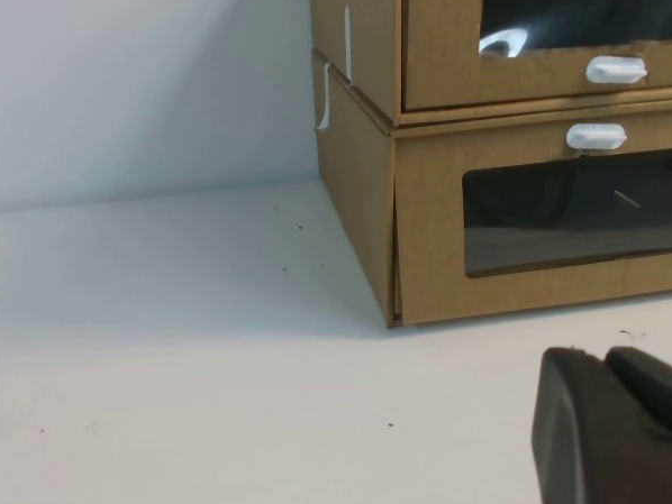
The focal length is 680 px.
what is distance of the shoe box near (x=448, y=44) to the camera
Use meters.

Close to 0.406 meters.

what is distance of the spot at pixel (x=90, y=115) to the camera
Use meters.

Close to 0.727 meters.

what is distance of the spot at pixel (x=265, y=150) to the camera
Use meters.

Close to 0.774 meters.

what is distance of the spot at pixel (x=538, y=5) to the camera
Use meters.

Close to 0.406 meters.

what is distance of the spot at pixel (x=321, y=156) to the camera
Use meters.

Close to 0.754 meters.

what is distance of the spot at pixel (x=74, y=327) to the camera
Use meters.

Close to 0.520 meters.

